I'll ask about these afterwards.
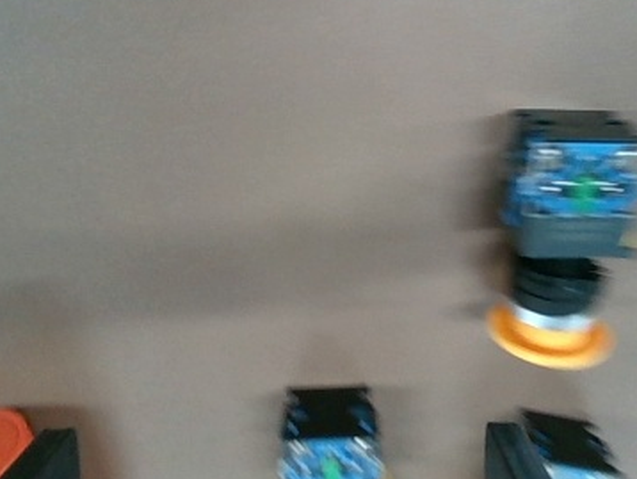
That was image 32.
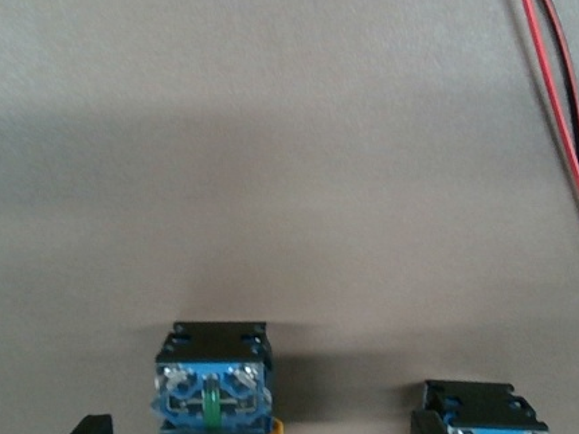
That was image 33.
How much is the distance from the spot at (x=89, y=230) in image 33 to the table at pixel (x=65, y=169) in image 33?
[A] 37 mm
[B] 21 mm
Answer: B
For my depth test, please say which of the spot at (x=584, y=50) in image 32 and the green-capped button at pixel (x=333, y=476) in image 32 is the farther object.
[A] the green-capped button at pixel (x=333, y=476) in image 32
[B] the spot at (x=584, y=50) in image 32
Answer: A
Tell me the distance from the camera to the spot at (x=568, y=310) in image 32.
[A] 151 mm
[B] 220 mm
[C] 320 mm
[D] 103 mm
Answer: B
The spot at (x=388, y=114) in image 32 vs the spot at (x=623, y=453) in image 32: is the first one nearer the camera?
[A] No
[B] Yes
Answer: B
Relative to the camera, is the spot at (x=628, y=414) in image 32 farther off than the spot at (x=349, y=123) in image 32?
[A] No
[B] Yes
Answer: B
